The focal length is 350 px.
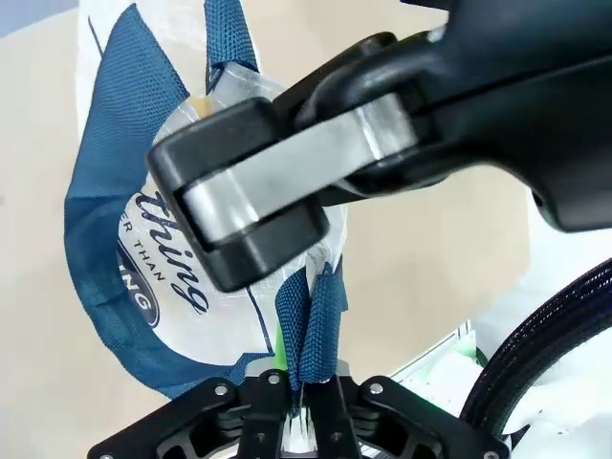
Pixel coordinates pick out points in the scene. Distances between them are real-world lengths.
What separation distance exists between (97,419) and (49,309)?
0.495 ft

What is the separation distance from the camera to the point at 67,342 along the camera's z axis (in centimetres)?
31.1

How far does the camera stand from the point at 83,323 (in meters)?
0.318

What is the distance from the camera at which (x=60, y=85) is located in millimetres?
279

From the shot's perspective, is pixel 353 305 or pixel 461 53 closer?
pixel 461 53

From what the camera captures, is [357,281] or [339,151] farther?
[357,281]

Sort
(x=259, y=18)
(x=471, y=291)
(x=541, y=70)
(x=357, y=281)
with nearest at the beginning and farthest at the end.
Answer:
(x=541, y=70) < (x=259, y=18) < (x=357, y=281) < (x=471, y=291)

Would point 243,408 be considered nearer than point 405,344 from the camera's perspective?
Yes

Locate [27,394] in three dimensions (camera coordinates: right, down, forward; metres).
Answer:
(-0.339, 0.195, 0.288)

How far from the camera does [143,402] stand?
35.3cm

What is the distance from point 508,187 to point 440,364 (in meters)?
0.424

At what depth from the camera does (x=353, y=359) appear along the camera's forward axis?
0.467 metres

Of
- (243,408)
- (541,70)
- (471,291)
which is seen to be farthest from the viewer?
(471,291)

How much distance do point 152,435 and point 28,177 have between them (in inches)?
13.46

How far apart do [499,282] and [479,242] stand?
11.8cm

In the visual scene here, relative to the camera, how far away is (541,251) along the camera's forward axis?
2.312 ft

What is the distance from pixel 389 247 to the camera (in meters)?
0.469

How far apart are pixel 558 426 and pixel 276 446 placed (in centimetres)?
67.5

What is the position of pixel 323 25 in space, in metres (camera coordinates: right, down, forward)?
(0.023, -0.269, 0.390)

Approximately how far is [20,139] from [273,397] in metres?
0.371

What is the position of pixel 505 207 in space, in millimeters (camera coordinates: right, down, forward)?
(376, -52, 577)

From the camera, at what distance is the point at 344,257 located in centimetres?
44.0

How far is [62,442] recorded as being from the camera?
0.308 meters
